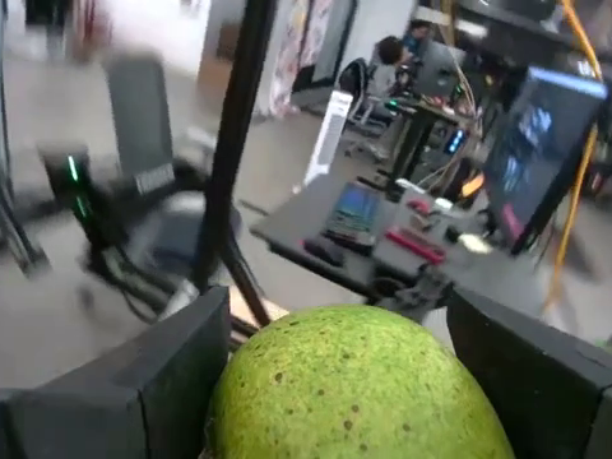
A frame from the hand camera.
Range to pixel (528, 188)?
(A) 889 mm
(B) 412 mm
(A) 889 mm
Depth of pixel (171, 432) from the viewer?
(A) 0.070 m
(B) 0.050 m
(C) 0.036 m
(A) 0.070 m
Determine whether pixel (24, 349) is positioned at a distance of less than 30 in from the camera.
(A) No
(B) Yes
(A) No
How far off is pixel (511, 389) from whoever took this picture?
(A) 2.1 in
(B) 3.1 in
(B) 3.1 in
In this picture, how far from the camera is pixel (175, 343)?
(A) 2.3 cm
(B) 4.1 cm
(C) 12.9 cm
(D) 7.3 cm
(D) 7.3 cm
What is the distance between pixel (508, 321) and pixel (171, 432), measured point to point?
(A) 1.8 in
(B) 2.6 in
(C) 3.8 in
(B) 2.6 in
